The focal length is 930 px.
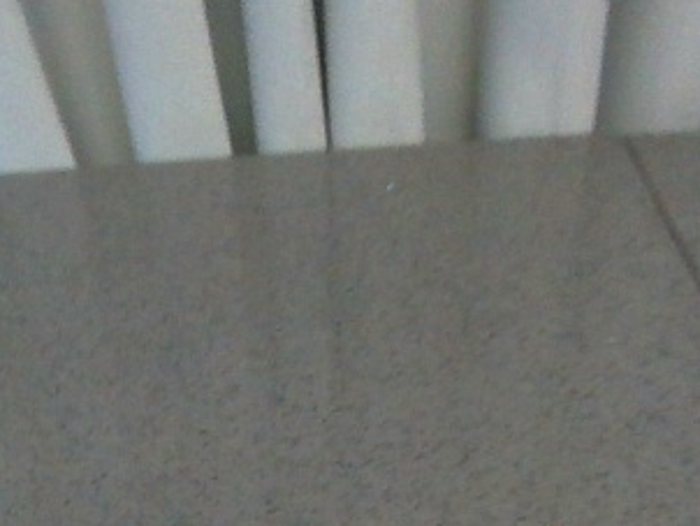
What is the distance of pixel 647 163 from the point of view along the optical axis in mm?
587

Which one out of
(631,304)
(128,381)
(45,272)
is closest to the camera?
(128,381)

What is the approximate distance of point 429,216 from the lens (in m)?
0.55

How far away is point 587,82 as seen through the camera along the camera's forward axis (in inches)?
23.89

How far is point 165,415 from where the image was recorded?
0.42 meters

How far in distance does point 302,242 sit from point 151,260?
3.45 inches

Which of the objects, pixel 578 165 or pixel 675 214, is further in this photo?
pixel 578 165

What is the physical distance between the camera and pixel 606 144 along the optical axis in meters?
0.61

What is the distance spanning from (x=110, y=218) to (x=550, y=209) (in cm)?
26.3

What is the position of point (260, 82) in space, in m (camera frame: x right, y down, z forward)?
(-0.058, -0.114, 0.602)

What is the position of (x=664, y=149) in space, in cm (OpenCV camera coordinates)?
(18.9, -6.7, 60.0)

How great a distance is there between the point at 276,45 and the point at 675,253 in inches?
10.23

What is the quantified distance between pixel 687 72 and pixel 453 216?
184 millimetres

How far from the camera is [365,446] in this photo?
40.5 cm

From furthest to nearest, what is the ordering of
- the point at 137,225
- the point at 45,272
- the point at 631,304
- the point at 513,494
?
the point at 137,225 > the point at 45,272 > the point at 631,304 > the point at 513,494

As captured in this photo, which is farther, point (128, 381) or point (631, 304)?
point (631, 304)

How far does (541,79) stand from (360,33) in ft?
0.39

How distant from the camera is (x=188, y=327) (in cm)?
47.9

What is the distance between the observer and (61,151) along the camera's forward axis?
0.61m

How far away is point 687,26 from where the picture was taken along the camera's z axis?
0.60 m

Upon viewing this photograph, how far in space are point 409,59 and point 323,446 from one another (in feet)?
0.92

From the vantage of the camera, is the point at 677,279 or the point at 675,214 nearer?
the point at 677,279

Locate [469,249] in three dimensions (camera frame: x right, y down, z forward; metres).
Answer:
(0.064, -0.006, 0.523)
